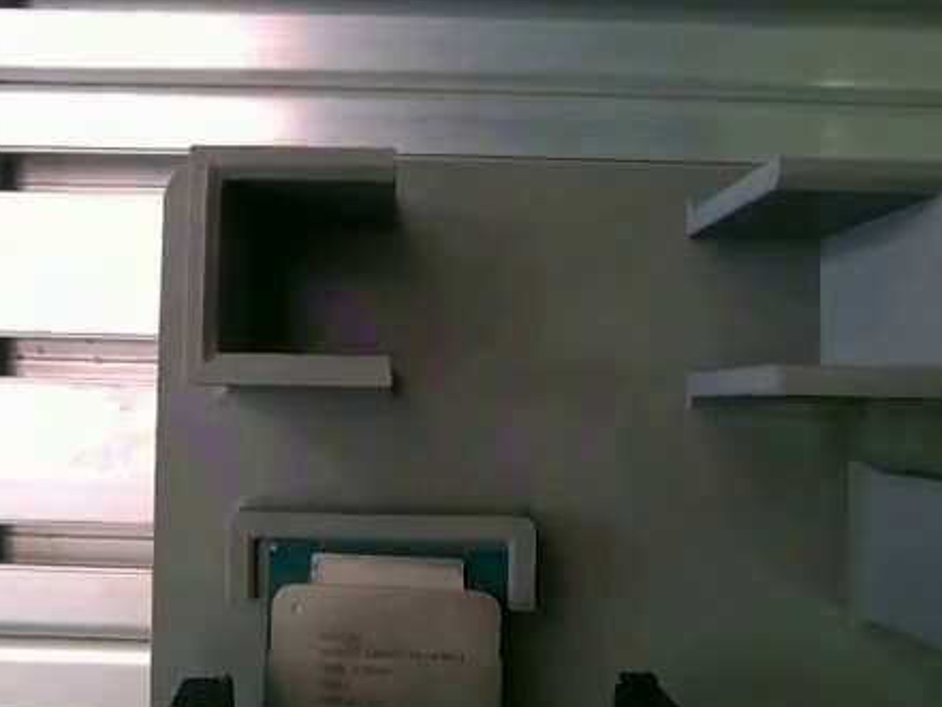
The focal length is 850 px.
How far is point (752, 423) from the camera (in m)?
0.17
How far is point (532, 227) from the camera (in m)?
0.17
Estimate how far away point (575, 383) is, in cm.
17.2
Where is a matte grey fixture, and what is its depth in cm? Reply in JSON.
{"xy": [891, 225], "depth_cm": 14.8}
